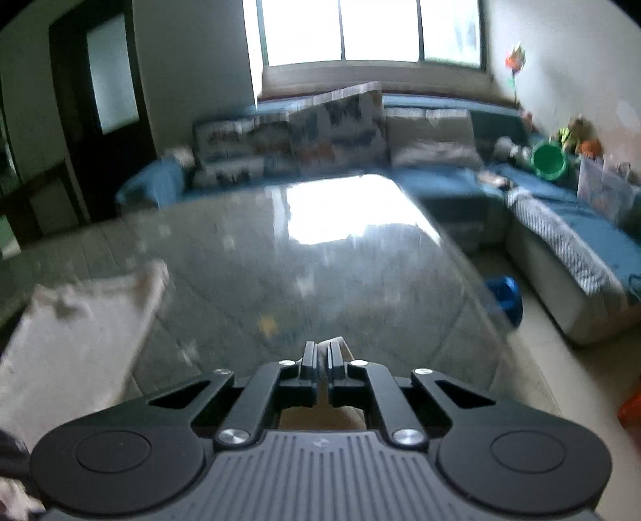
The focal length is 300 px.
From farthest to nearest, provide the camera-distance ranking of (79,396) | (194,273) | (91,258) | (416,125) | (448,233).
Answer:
(416,125), (448,233), (91,258), (194,273), (79,396)

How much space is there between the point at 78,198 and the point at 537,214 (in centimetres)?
316.1

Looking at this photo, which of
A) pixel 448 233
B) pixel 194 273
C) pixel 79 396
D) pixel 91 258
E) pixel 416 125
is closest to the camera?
pixel 79 396

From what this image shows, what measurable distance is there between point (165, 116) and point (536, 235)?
2.282 metres

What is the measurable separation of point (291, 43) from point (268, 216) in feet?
7.921

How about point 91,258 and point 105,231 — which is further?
point 105,231

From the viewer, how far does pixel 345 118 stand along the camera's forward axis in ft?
4.993

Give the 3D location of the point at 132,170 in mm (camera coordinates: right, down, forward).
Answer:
(-1549, -891, 1958)

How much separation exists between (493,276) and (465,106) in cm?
120.5

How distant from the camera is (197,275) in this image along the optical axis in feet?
1.090

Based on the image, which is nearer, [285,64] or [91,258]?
[91,258]

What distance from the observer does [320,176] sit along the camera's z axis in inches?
59.65

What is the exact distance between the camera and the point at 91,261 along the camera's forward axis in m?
0.398

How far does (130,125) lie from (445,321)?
2549mm

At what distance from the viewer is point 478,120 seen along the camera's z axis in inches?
61.94

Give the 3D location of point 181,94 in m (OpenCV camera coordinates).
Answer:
(-0.935, -1.234, 1.549)

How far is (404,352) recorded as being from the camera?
0.225 meters

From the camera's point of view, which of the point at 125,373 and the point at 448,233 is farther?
the point at 448,233

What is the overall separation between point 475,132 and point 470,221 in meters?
0.819

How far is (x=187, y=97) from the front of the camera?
61.79 inches

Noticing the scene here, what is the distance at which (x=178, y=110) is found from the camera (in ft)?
5.294

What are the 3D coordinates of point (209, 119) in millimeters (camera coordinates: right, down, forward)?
(-747, -1065, 1686)

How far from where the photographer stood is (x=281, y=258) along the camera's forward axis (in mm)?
343
